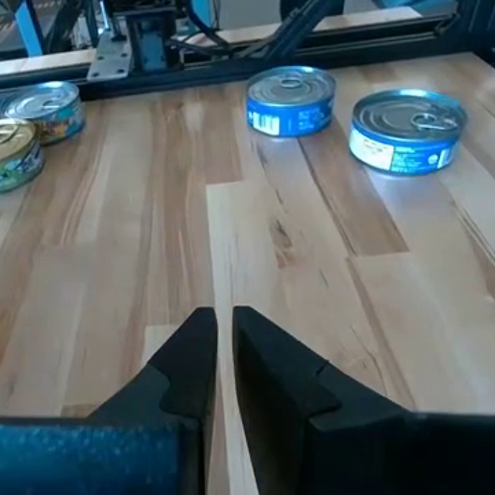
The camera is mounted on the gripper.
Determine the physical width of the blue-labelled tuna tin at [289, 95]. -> 3 inches
